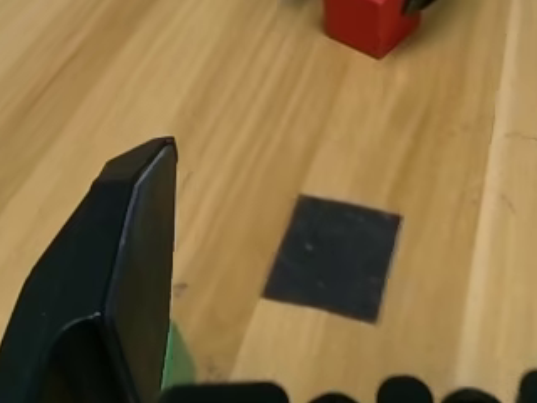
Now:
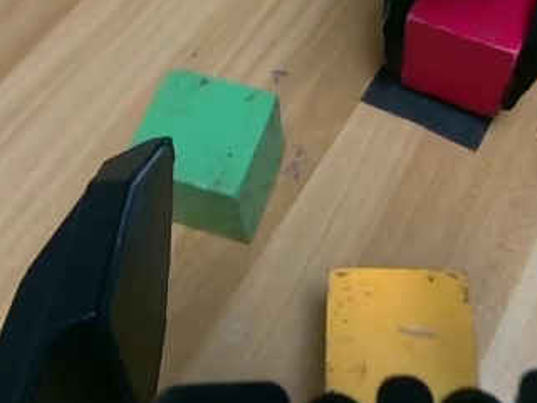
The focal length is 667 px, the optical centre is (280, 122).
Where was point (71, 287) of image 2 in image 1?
on the gripper
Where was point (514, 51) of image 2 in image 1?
moved
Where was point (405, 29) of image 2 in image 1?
moved
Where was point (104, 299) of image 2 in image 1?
on the gripper
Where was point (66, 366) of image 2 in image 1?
on the gripper
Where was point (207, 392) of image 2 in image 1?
on the gripper
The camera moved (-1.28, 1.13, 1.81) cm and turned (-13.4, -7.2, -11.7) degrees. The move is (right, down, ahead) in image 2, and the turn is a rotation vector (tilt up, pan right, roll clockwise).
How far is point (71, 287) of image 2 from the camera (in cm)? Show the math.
Same point in image 1: it moves with the camera, so can't triangulate
Depth ≈ 8.0 cm
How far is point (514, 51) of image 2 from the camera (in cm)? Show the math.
Same point in image 1: it moved, so can't triangulate
Depth ≈ 22.7 cm
